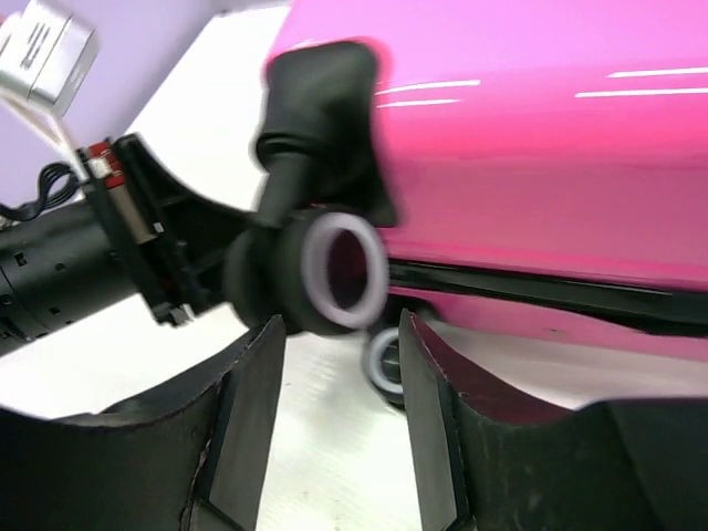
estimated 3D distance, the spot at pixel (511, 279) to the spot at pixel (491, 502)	18 cm
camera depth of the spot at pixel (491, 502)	6 cm
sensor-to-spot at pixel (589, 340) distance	28 cm
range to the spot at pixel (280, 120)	18 cm
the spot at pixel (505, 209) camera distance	18 cm
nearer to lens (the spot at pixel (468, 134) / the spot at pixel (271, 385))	The spot at pixel (271, 385)
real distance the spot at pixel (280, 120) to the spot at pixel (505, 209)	10 cm
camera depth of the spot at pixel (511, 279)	22 cm
